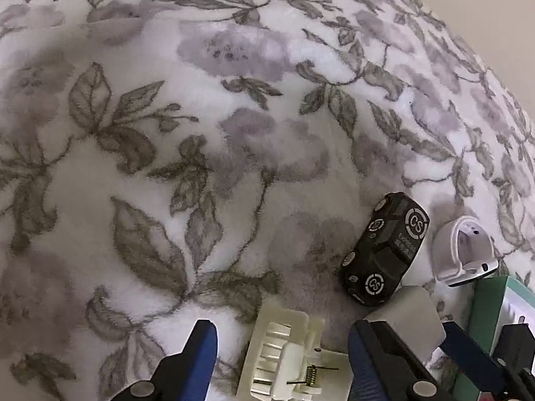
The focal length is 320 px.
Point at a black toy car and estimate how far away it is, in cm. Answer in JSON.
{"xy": [381, 256], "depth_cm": 16.8}
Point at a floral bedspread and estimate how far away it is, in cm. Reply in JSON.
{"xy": [140, 112], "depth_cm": 15.1}
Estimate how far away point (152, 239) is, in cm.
14.5
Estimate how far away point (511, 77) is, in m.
0.322
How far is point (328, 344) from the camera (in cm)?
17.0
